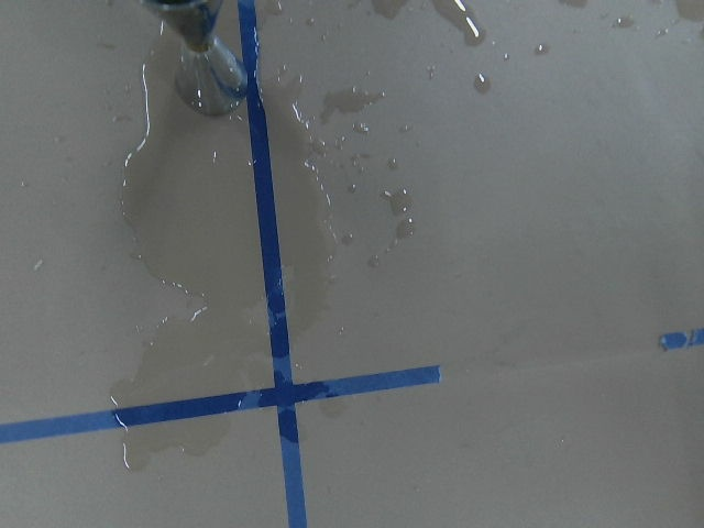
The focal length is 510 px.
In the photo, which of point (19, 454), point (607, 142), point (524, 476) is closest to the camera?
point (19, 454)

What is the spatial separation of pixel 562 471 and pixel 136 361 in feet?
0.854

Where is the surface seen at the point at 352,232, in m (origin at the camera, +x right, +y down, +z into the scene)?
(0.000, -0.021, 0.307)

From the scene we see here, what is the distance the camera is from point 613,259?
1.073 feet

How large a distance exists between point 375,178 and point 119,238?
0.152 metres

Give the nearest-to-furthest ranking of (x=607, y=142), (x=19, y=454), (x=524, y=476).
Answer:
(x=19, y=454)
(x=524, y=476)
(x=607, y=142)

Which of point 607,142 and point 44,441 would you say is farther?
point 607,142

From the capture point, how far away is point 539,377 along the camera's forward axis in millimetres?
315

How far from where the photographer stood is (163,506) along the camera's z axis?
28.1 centimetres

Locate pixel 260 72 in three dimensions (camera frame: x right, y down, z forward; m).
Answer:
(-0.056, -0.117, 0.307)

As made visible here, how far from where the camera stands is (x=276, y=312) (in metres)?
0.297

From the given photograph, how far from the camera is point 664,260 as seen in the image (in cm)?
33.2

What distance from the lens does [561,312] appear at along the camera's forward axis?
320 mm

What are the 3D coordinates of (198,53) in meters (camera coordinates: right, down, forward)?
(-0.078, -0.109, 0.260)

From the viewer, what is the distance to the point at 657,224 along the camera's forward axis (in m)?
0.333

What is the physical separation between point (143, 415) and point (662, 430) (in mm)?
315

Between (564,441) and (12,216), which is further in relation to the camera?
(564,441)

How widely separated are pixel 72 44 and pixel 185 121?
0.078 meters

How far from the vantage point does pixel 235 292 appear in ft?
0.970

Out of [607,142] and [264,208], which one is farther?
[607,142]

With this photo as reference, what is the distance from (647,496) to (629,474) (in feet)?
0.059

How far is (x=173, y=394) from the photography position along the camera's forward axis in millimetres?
287
